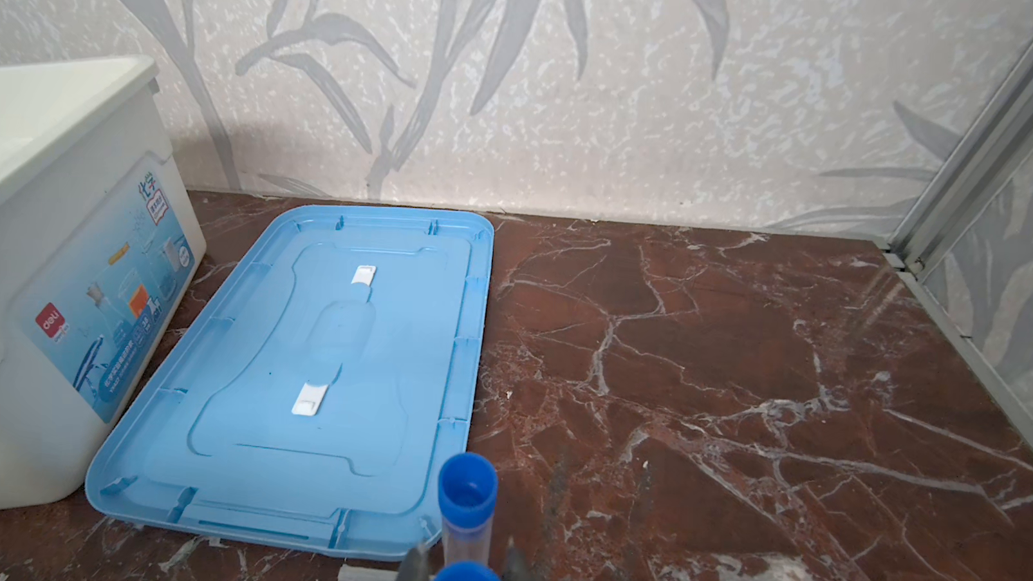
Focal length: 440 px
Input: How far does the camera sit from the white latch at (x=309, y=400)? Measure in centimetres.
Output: 32.8
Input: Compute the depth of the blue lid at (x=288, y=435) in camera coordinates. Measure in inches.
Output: 12.2
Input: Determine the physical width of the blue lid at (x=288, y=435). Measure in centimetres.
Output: 24.9
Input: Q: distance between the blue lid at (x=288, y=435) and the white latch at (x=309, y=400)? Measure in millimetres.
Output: 28
